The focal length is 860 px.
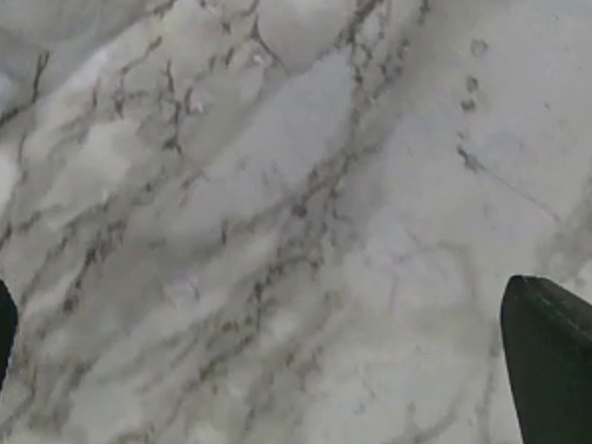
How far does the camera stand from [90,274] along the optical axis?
250 millimetres

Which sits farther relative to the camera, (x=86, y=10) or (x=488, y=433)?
(x=488, y=433)

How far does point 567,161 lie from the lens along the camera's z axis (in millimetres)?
283

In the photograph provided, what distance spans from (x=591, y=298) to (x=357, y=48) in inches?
4.47

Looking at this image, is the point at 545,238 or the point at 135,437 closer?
the point at 135,437

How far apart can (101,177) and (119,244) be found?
2.0 centimetres

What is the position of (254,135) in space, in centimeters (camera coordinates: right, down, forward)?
(-1.3, -2.6, 26.0)

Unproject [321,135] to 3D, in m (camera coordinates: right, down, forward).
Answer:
(0.008, -0.027, 0.264)

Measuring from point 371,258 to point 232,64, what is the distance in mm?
73

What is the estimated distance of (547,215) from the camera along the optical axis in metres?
0.282

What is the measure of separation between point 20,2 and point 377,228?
0.411 feet

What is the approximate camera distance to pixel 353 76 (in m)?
0.266

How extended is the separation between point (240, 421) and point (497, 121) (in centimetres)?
12.4

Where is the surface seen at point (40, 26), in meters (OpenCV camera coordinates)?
(-0.074, -0.056, 0.245)

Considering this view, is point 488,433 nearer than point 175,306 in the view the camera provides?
No

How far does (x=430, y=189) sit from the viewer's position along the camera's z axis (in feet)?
0.894

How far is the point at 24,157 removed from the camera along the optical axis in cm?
24.5

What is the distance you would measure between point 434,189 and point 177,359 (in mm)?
96

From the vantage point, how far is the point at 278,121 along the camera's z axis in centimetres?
26.1

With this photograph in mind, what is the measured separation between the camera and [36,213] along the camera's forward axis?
0.807ft

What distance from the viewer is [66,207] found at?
24.8 cm
